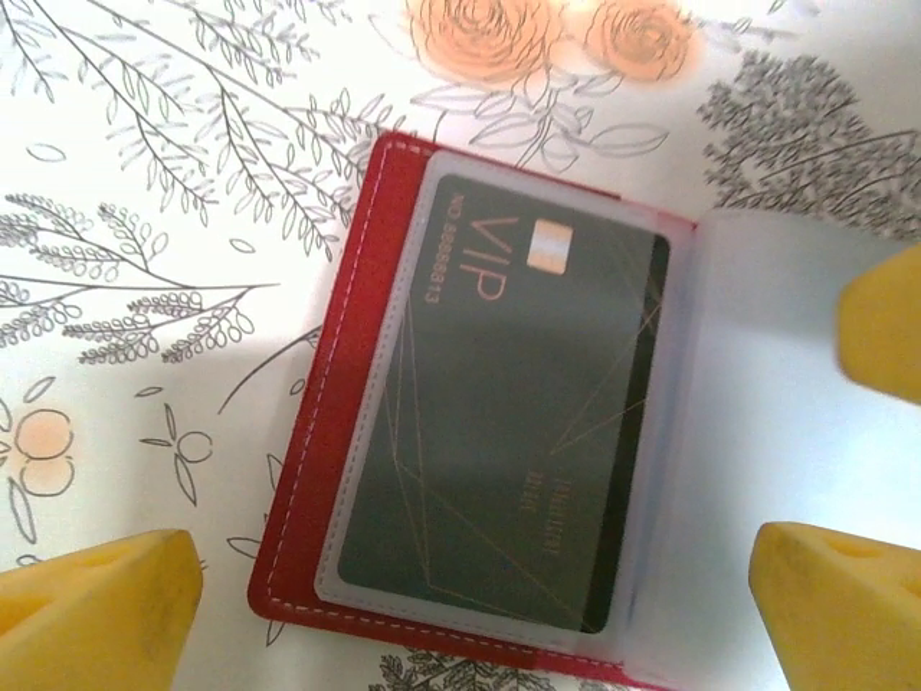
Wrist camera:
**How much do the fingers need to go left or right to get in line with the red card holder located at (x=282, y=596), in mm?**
left by 37 mm

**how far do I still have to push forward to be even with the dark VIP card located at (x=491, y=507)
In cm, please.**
approx. 1.9 cm

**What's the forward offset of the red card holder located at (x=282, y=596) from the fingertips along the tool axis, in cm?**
approx. 0.7 cm

